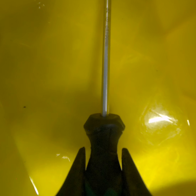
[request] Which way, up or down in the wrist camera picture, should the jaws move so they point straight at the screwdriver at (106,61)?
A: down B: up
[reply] B
